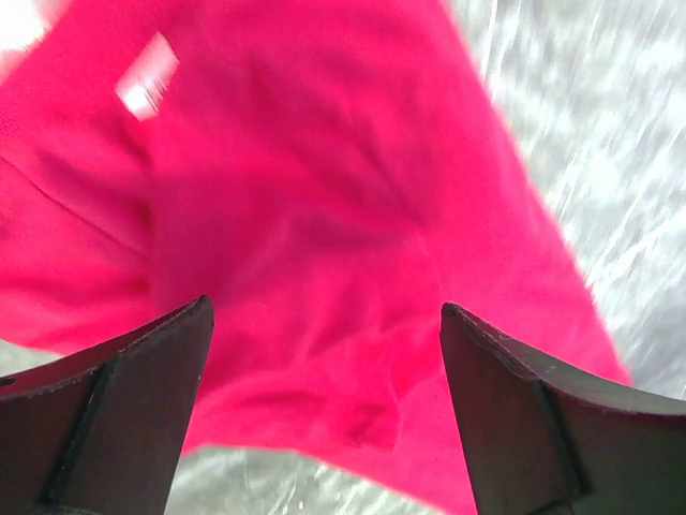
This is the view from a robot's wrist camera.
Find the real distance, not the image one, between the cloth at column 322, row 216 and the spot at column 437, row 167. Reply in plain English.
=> Roughly 6.3 centimetres in a straight line.
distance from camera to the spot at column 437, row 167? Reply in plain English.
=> It's about 20.3 centimetres away.
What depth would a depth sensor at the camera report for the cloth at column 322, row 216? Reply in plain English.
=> Around 18.6 centimetres.
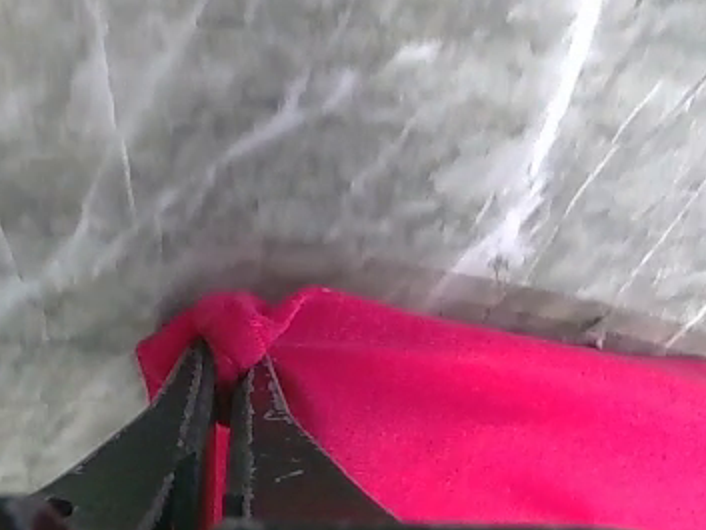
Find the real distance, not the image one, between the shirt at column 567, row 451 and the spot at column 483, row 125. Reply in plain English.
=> Roughly 9.5 centimetres in a straight line.
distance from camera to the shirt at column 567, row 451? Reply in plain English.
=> It's about 20.4 centimetres away.
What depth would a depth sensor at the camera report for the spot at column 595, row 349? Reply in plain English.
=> Around 19.5 centimetres.
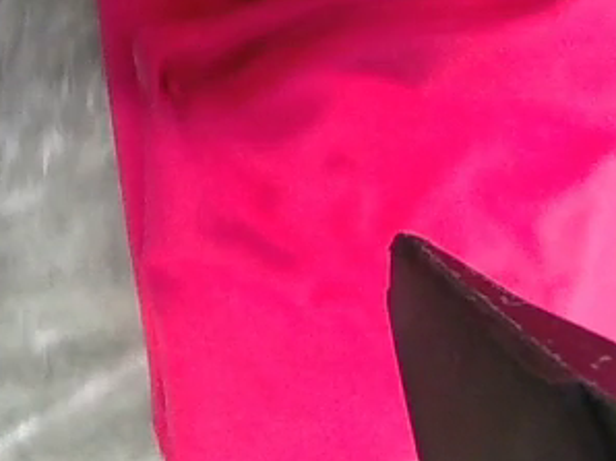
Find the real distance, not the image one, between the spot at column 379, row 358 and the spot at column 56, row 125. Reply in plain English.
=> Roughly 12.1 centimetres in a straight line.
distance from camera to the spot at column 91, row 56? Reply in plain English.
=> It's about 17.3 centimetres away.
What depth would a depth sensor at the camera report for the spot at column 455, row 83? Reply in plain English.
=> Around 19.7 centimetres.
